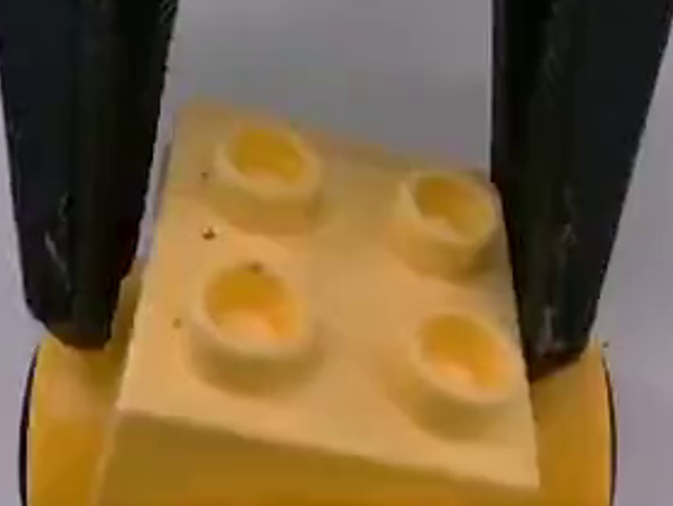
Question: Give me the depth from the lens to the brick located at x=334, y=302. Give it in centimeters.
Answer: 7.9 cm.

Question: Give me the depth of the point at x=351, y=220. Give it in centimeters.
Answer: 8.5 cm.

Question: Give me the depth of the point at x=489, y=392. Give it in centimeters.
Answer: 7.5 cm.

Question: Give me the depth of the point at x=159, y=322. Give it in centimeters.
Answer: 7.5 cm.

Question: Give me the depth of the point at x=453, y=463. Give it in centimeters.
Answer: 7.3 cm.

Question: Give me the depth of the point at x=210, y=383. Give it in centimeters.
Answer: 7.3 cm.

